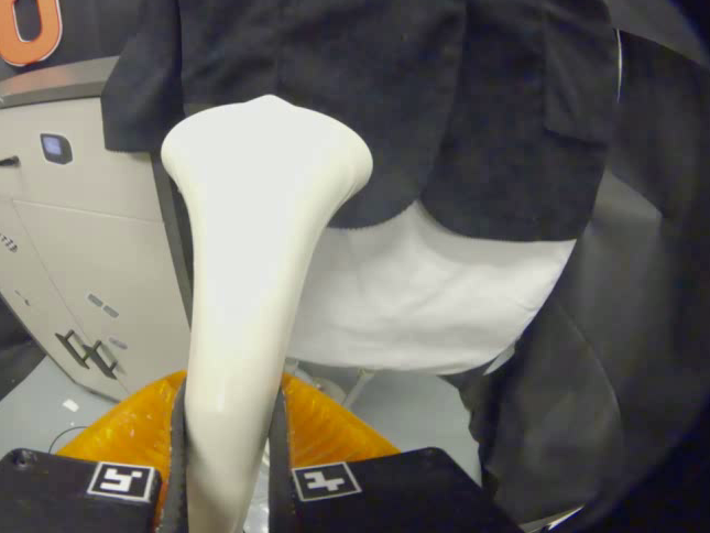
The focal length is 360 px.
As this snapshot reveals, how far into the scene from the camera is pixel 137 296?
421mm

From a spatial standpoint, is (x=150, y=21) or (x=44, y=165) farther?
(x=44, y=165)

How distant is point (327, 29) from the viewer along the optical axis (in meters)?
0.171

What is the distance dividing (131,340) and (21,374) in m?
0.882

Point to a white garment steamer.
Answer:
(248, 272)

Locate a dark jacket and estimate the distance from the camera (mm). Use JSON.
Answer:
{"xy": [380, 40], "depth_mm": 176}

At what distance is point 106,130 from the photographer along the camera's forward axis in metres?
0.220

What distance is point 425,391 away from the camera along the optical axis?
1.014 metres

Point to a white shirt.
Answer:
(424,294)

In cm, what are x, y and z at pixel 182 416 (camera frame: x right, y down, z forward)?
(-5.3, 6.1, 10.1)

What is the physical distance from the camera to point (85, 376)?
73.5cm

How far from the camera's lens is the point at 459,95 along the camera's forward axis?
0.209 m

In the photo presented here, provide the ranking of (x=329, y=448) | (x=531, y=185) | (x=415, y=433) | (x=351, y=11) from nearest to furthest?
(x=329, y=448), (x=351, y=11), (x=531, y=185), (x=415, y=433)

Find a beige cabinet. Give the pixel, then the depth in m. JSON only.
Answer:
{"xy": [50, 215], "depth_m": 0.314}

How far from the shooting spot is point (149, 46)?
0.188 meters

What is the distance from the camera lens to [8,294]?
18.87 inches

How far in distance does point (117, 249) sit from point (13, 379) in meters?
1.106

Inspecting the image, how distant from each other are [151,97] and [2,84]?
1.440ft

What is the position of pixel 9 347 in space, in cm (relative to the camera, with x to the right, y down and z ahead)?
(-119.8, 41.0, 79.9)

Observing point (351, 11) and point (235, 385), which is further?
point (351, 11)

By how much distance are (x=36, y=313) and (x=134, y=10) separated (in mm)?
794
